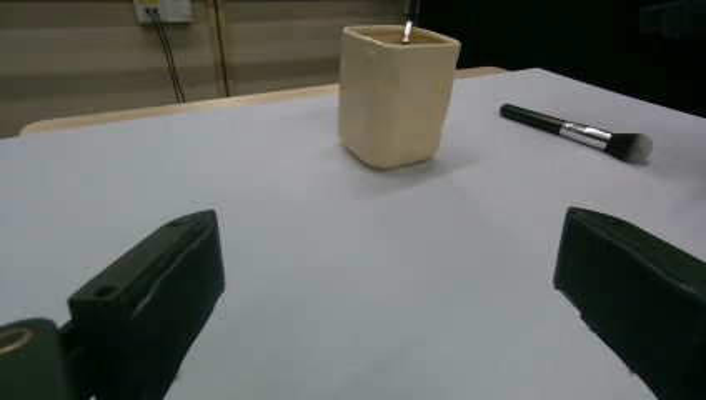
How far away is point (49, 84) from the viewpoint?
43.98 inches

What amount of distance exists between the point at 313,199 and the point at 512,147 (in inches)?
9.27

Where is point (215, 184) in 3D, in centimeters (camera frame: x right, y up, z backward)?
(-11.3, 1.3, -29.6)

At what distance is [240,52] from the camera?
4.670 feet

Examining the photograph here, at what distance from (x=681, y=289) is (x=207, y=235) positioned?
9.4 centimetres

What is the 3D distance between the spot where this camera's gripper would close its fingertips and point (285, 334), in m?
0.106

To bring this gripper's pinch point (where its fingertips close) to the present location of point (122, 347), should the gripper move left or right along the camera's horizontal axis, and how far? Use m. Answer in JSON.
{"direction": "left", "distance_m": 0.047}

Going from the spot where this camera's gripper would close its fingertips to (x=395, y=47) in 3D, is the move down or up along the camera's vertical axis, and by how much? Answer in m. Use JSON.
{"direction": "up", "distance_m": 0.119}

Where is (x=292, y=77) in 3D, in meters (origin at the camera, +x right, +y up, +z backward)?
(-0.273, 0.543, -1.598)

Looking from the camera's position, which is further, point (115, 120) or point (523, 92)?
point (523, 92)

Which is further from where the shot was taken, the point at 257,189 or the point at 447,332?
the point at 257,189

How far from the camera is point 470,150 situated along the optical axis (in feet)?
1.245

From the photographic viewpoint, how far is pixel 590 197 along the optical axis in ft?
1.043

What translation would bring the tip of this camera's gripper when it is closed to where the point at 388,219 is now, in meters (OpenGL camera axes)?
(0.017, -0.007, -0.160)

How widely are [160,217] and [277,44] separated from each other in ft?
4.604

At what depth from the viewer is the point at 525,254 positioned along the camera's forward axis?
25.0cm

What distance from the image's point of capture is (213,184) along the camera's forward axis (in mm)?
295

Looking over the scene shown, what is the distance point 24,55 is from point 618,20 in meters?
1.688

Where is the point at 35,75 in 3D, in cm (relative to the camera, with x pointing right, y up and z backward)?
(-96.7, 37.8, -109.1)

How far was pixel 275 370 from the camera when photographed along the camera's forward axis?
0.170 m

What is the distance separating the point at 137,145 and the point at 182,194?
0.103 metres

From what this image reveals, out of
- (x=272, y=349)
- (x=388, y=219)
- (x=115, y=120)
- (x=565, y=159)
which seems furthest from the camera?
(x=115, y=120)

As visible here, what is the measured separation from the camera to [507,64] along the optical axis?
4.452 feet

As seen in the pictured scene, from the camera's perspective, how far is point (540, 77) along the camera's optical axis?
63.4cm

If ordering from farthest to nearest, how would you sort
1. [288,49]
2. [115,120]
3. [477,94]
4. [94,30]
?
[288,49] → [94,30] → [477,94] → [115,120]

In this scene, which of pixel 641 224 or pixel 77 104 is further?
pixel 77 104

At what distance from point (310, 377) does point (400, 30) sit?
30.4 centimetres
